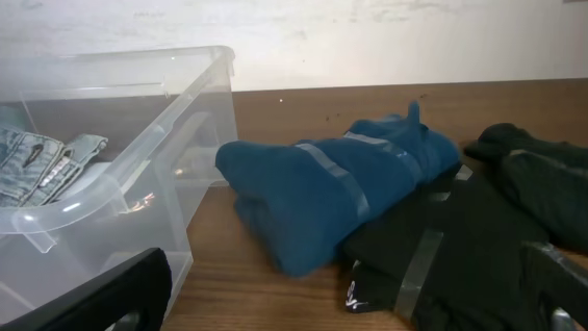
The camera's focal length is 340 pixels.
Measuring sideways from the container at (147,98), which edge of the frame, right or left, could a ruler reach only in the longest distance?
right

Going by the picture, should the container at (147,98) be shifted left or right to make it more off-centre?
left

